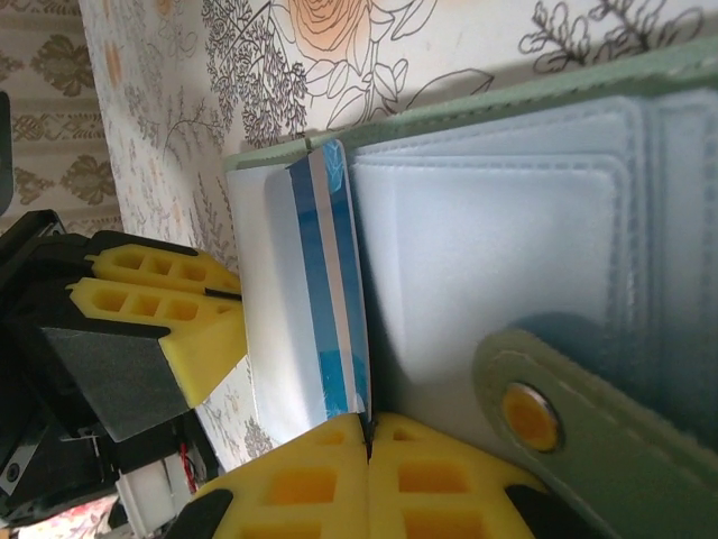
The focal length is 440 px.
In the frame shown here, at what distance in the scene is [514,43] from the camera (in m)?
0.062

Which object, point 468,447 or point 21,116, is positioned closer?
point 468,447

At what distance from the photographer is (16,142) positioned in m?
0.523

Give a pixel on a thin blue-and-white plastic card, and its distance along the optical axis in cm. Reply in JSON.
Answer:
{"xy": [331, 282], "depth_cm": 10.7}

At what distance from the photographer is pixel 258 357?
0.160 m

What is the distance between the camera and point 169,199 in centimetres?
28.2

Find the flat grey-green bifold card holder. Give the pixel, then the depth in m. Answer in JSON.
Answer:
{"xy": [505, 215], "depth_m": 0.065}

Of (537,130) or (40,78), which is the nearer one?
(537,130)

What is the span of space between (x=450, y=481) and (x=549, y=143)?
5.4cm

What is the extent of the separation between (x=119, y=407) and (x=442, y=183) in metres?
0.141

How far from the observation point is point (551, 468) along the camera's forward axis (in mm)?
64

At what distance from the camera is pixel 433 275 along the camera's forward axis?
3.14 inches

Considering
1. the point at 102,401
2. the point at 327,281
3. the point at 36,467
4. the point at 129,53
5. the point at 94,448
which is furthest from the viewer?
the point at 94,448

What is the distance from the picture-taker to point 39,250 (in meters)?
0.157

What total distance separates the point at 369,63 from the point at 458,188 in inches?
1.45

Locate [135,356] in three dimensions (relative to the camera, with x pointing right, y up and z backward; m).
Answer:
(-0.074, -0.028, -0.141)

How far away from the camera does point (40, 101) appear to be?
0.522 metres

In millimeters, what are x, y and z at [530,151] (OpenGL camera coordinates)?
(23, 16, -61)

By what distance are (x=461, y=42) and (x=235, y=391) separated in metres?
0.226
